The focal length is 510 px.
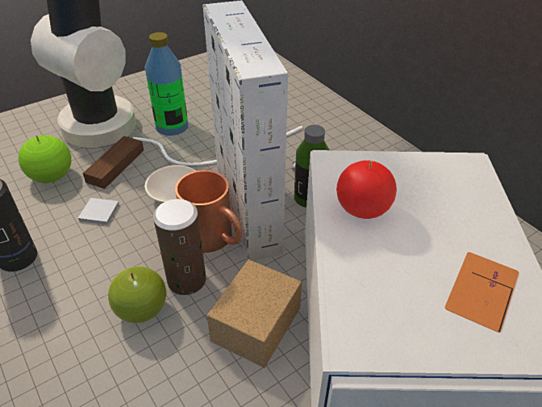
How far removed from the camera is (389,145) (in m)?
0.938

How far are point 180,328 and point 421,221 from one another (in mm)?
328

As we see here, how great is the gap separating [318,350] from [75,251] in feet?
1.381

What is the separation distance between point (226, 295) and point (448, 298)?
26.0 centimetres

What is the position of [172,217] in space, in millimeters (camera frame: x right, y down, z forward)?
(-118, 17, 609)

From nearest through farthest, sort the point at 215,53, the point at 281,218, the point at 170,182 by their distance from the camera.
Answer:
the point at 215,53, the point at 281,218, the point at 170,182

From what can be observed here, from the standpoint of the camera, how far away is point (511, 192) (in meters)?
2.243

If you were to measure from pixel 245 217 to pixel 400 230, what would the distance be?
20.6 centimetres

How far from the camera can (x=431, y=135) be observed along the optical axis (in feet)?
8.393

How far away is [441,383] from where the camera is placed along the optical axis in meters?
0.444

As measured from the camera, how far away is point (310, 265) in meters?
0.627

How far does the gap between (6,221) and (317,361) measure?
17.23 inches

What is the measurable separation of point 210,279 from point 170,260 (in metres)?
0.089

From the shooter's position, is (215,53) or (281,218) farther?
(281,218)

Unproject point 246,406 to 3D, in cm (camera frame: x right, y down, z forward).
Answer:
(-2.8, 23.0, 57.8)

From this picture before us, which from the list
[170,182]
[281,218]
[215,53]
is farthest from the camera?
[170,182]

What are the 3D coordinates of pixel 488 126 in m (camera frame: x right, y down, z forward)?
(1.125, -0.398, 2.618)

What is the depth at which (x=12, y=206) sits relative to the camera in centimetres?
66.6

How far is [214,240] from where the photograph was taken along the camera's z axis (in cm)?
73.3

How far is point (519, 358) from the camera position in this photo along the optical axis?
454mm

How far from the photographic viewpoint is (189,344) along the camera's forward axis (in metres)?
0.636
